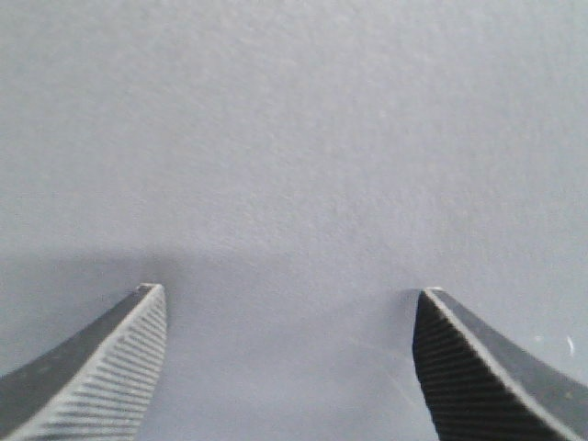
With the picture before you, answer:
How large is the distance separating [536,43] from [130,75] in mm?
95

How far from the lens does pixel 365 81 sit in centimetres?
10.2

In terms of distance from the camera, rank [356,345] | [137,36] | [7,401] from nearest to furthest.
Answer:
[7,401]
[137,36]
[356,345]

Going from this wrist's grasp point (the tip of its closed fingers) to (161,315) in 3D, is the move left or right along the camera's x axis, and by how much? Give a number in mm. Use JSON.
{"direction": "left", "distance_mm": 32}

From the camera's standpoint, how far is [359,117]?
0.10 metres

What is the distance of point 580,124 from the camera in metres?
0.12

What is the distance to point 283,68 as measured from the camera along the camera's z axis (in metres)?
0.10

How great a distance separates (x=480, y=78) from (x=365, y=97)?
0.091 ft

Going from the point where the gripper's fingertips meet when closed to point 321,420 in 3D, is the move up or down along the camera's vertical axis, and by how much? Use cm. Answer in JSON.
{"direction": "down", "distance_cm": 3.2}

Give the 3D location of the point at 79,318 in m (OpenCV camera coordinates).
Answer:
(-0.056, 0.029, 0.119)

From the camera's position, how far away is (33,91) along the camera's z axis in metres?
0.10

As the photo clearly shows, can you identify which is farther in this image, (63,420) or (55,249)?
(55,249)

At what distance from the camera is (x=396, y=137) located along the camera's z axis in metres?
0.11

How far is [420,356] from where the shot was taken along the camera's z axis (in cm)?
11.5

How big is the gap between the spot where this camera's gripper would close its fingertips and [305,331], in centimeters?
0.5

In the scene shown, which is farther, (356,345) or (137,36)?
(356,345)

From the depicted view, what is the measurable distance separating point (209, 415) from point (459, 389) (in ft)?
0.24

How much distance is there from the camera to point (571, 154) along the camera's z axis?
120 mm

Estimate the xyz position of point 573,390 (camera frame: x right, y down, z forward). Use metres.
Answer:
(0.045, 0.029, 0.073)

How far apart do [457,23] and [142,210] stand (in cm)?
8.6

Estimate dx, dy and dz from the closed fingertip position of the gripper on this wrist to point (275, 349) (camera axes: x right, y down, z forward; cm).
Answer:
(-0.5, 0.9, 0.3)

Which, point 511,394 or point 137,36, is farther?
point 137,36

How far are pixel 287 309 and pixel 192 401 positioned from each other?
0.04 metres

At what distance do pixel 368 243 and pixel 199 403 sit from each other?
67mm

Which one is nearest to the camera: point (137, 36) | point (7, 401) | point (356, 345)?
point (7, 401)

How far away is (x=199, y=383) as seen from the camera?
0.13 metres

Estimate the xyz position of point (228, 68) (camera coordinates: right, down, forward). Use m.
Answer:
(-0.014, -0.030, 0.100)
